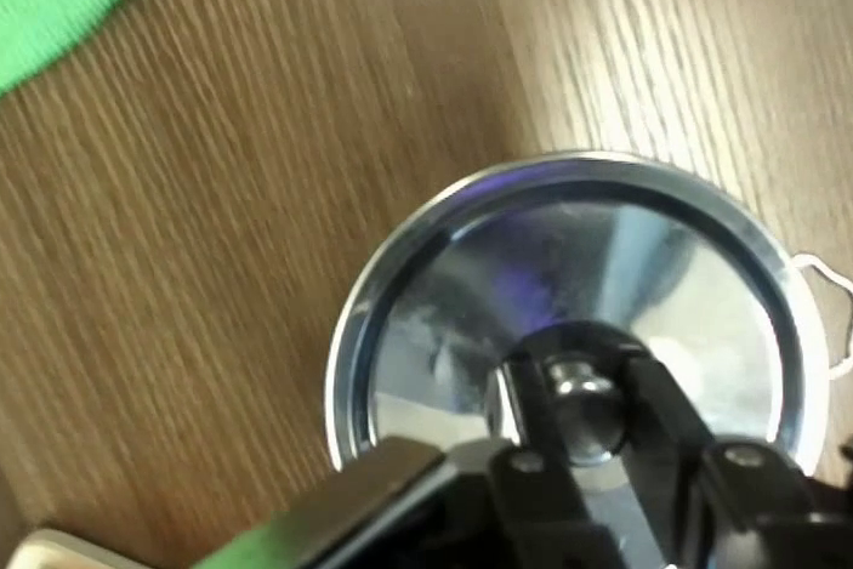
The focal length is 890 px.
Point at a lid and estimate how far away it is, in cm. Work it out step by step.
Location: (445, 313)
Endpoints: (345, 309), (816, 311)
Apparent span = √((816 - 345)² + (311 - 309)²) = 471 px
True span ≈ 9.2 cm
Depth = focal length · true span / apparent span = 890 · 9.2 / 471 = 17.4 cm
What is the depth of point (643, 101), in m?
0.252
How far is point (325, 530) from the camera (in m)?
0.109
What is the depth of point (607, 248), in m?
0.173
